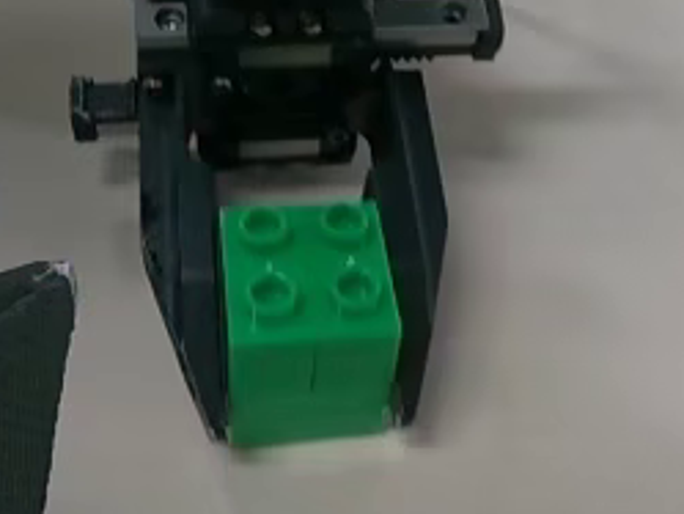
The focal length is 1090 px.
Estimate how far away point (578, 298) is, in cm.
23.3
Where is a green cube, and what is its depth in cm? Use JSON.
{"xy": [314, 328], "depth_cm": 18.6}
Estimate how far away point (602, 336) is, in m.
0.23
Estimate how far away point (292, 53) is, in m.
0.23
